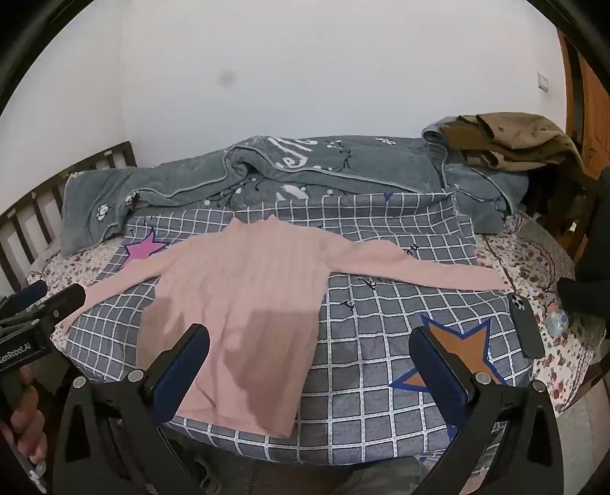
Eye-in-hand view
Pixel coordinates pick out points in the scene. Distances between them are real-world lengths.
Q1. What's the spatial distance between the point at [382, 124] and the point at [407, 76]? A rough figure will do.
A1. 26 cm.

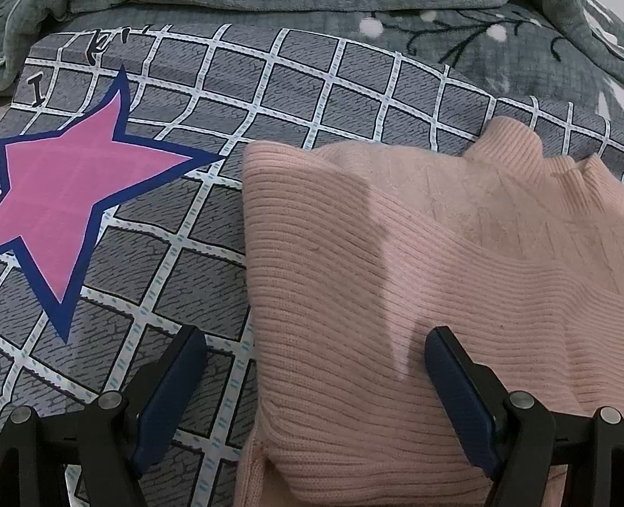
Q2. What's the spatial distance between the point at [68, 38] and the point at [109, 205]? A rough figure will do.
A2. 18 cm.

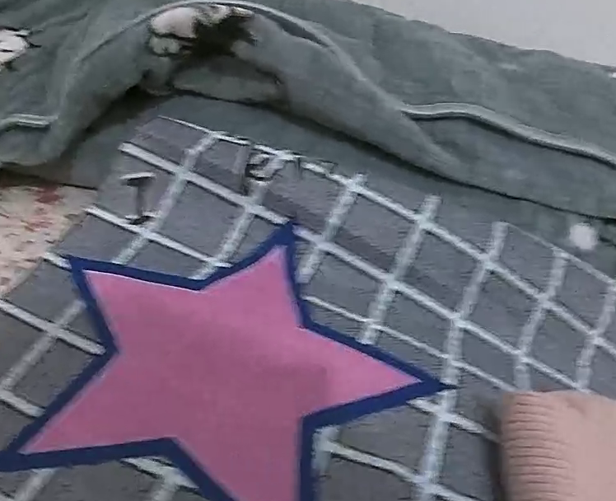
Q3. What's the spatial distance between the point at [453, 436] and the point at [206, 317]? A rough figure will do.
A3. 12 cm.

